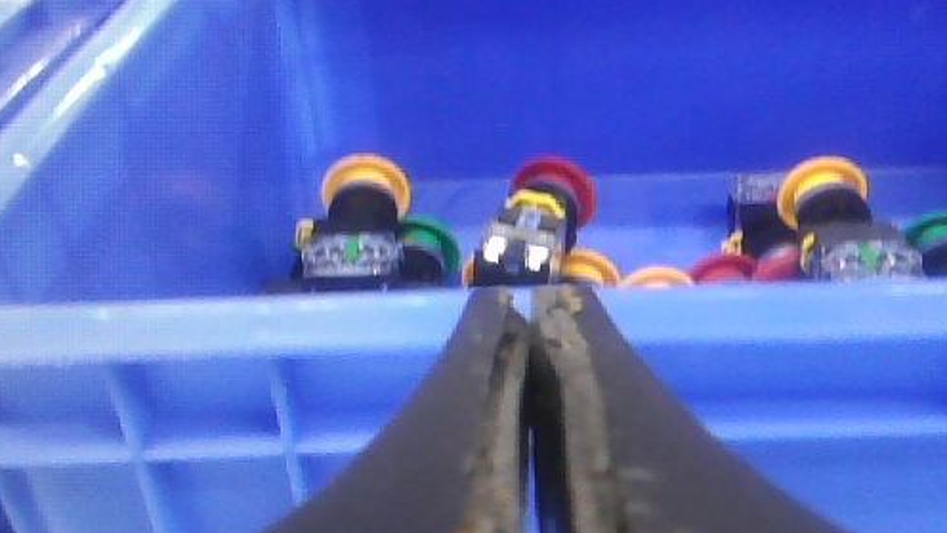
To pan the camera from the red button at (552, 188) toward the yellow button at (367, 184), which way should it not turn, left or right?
right

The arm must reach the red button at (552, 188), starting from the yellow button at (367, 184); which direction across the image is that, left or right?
right

